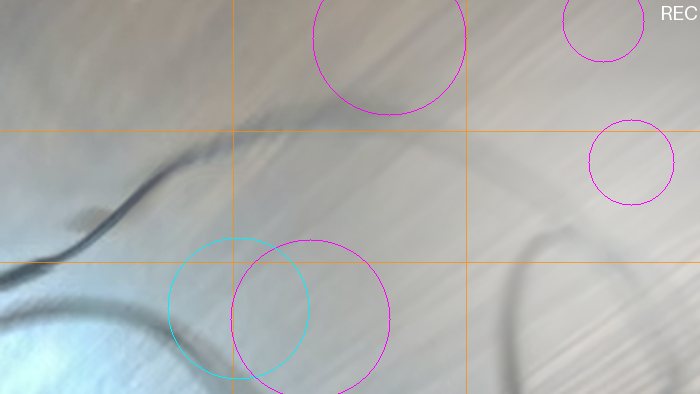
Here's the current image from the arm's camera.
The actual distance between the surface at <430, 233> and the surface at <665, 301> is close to 81 millimeters.
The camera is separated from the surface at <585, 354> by 290 millimeters.
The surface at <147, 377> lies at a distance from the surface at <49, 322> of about 48 millimeters.
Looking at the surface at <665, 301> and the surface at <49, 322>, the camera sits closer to the surface at <665, 301>.
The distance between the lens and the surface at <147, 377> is 324 millimeters.
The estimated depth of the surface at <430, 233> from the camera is 293 millimeters.
